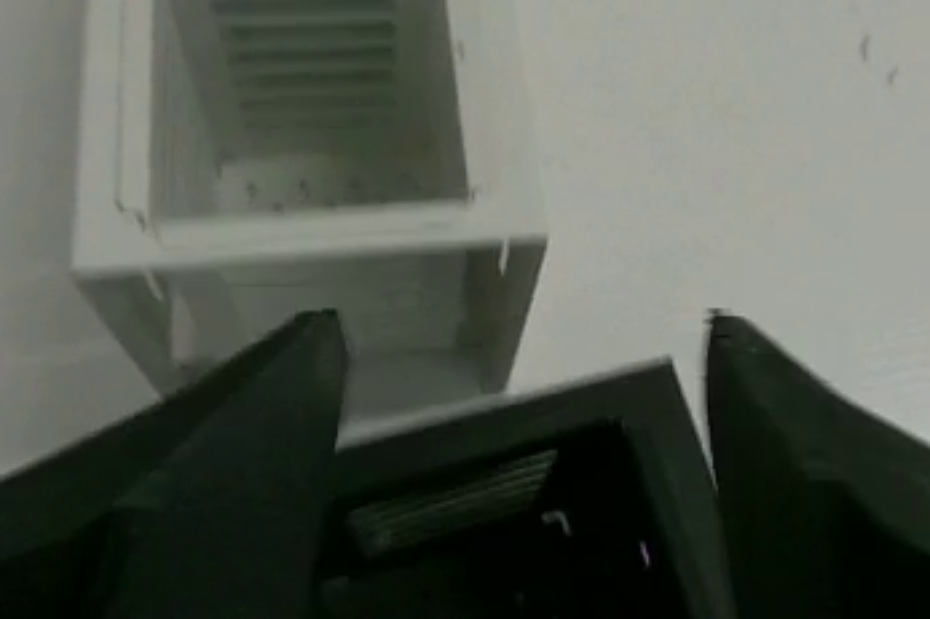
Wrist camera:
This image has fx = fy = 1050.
Question: Pushing it toward the image centre, which direction does the white organiser near <312, 138> go: left or right?
A) right B) left
Answer: A

Question: Would the left arm have the shorter reach to the white organiser near <312, 138>, if arms stood at the photo's left and right edges?
A) no B) yes
Answer: B

